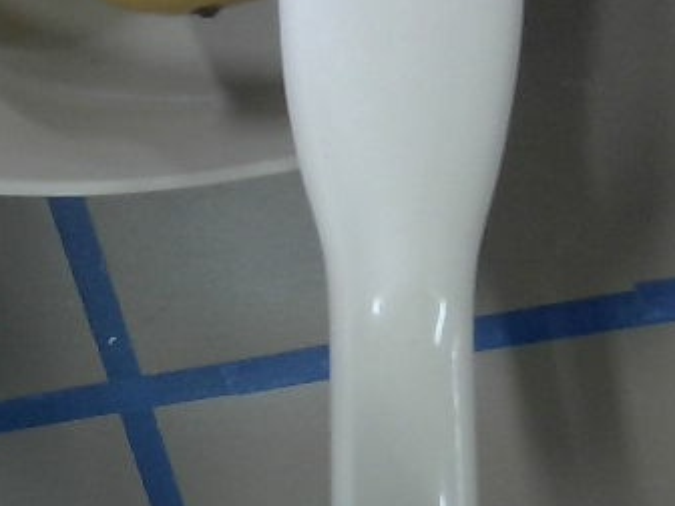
Of the spot at pixel column 453, row 197 and the spot at pixel column 3, row 400, which has the smaller depth?
A. the spot at pixel column 453, row 197 B. the spot at pixel column 3, row 400
A

Of the spot at pixel column 270, row 488 and the spot at pixel column 448, row 460, which has the smaller depth?
A. the spot at pixel column 448, row 460 B. the spot at pixel column 270, row 488
A

Tell me the distance between the spot at pixel column 258, row 101 and the spot at pixel column 453, row 197.
A. 6.8 centimetres B. 4.5 centimetres C. 10.3 centimetres D. 15.5 centimetres
C

